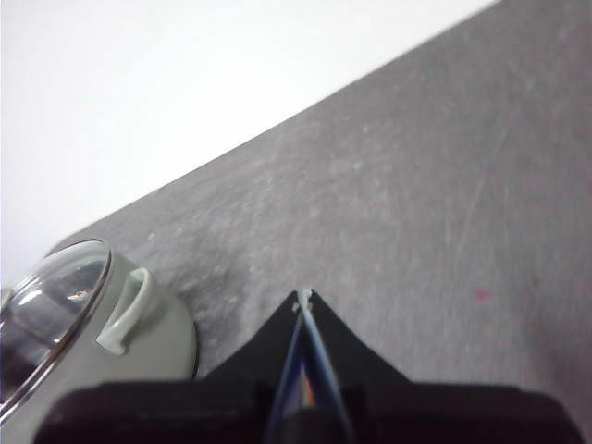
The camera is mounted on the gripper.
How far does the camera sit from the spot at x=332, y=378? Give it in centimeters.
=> 8.1 cm.
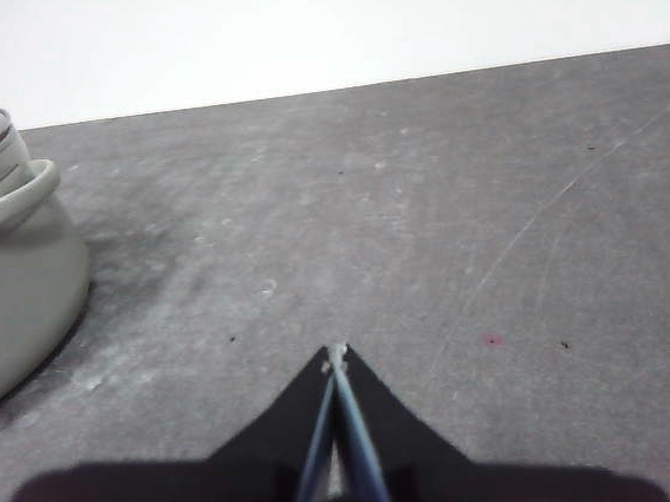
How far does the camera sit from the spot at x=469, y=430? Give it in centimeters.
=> 25.0 cm.
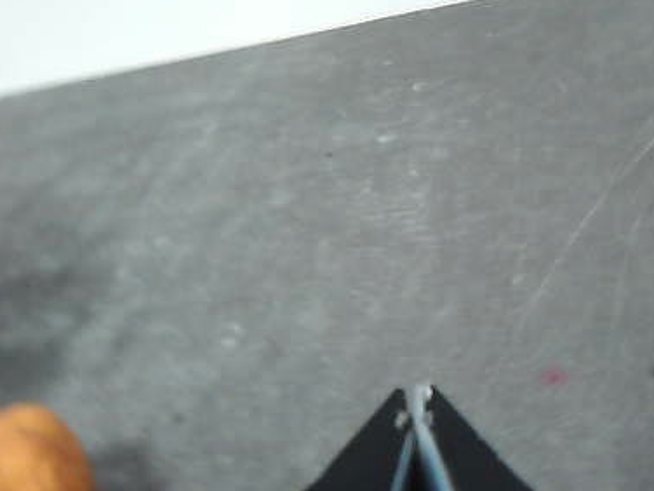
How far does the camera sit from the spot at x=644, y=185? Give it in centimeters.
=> 38.7 cm.
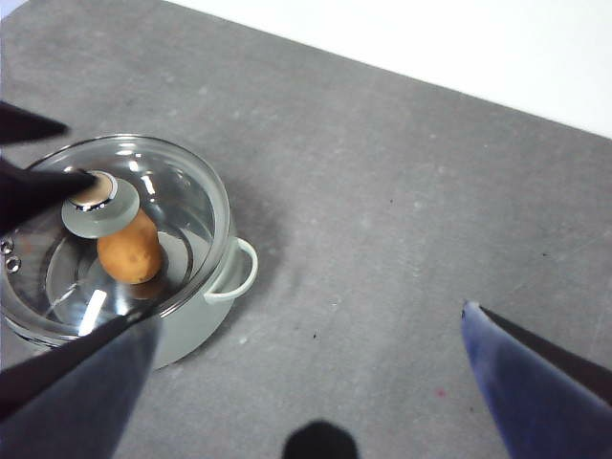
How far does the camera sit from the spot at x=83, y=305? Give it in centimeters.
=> 49.6 cm.
